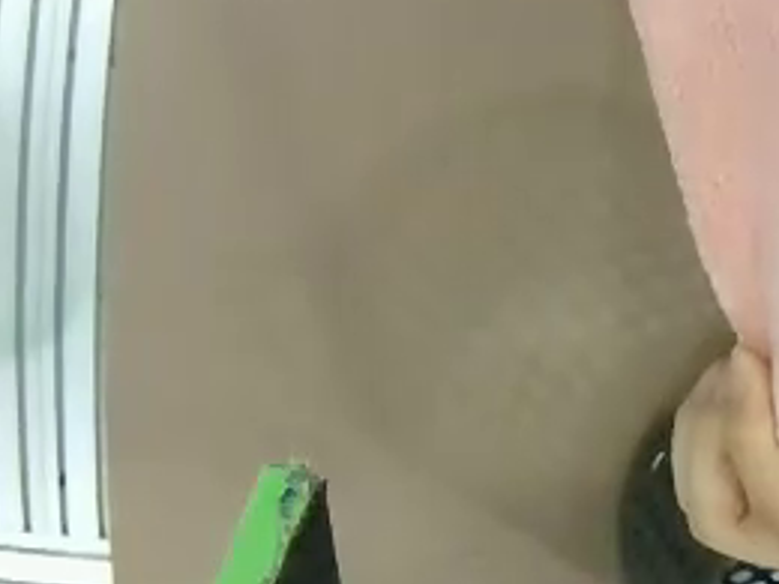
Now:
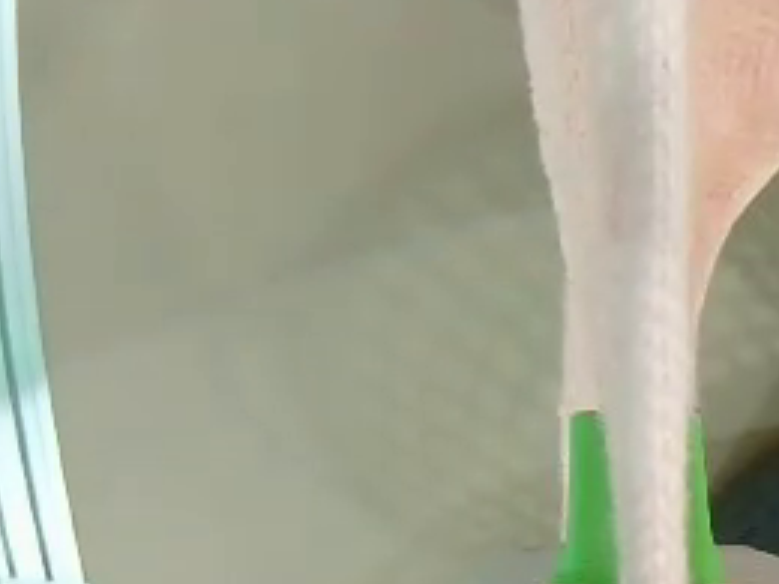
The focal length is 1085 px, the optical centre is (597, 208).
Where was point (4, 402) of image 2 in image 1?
[9, 359]
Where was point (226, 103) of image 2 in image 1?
[291, 81]
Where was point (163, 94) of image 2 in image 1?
[240, 69]
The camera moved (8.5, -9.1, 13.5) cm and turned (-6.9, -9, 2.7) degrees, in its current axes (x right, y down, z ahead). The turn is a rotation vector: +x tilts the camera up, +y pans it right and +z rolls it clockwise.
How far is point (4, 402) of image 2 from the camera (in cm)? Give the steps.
In image 1: (9, 359)
Lens distortion: too large to triangulate
Estimated depth: about 63.4 cm
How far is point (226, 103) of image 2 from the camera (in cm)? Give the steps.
In image 1: (291, 81)
Lens distortion: too large to triangulate
Estimated depth: about 47.2 cm
